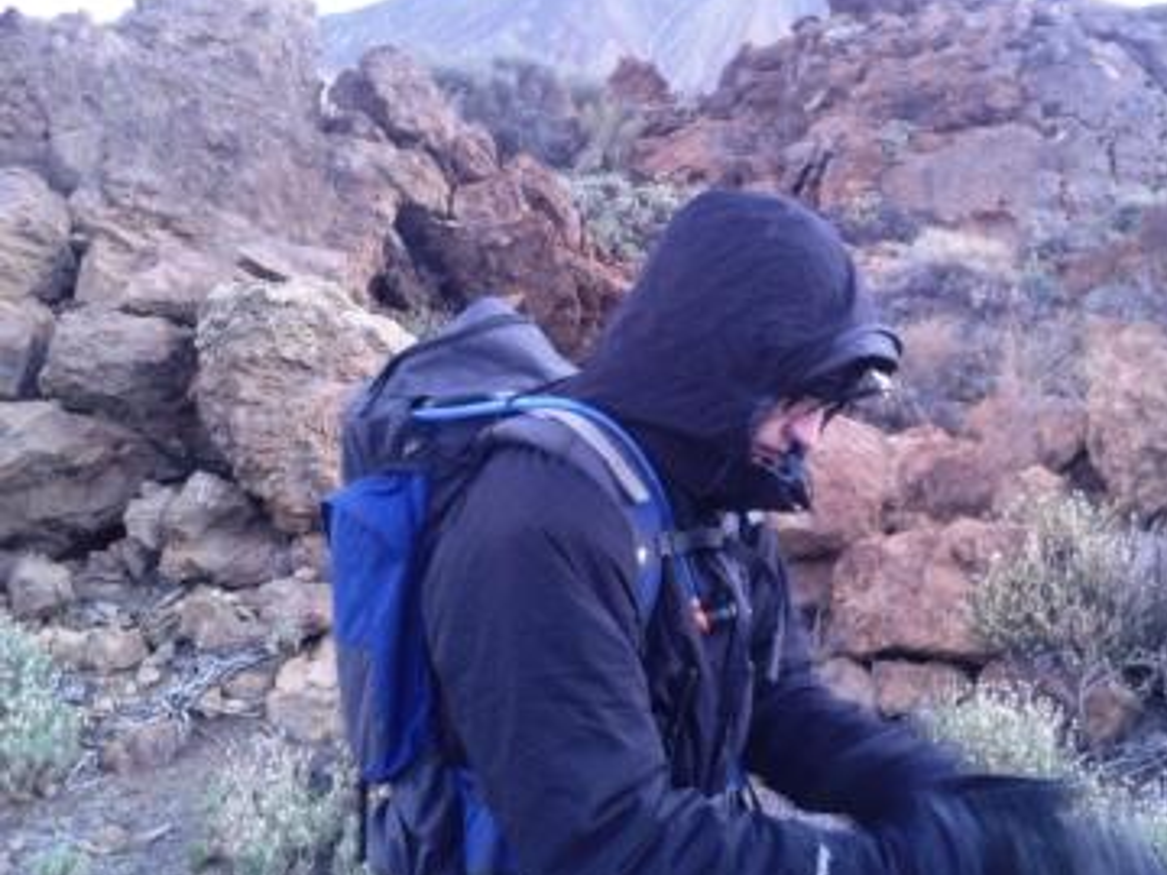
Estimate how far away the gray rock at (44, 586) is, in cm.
573.0
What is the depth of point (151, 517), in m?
5.996
